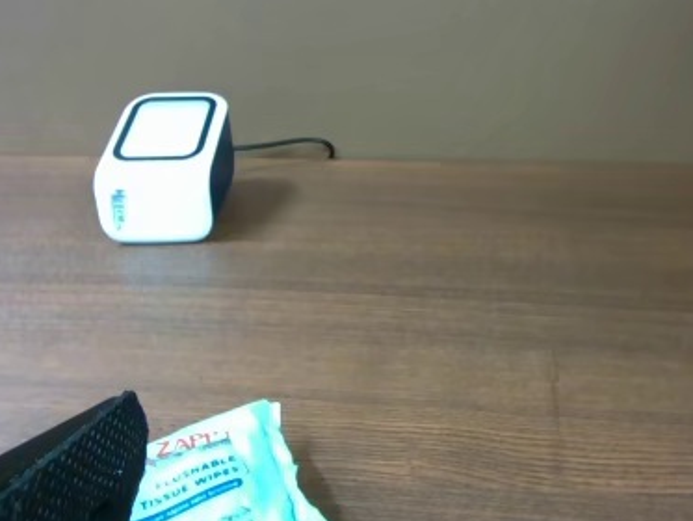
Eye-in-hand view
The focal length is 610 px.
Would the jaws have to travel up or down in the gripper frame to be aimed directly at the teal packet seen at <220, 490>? down
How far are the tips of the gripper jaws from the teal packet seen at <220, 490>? around 0.196 meters
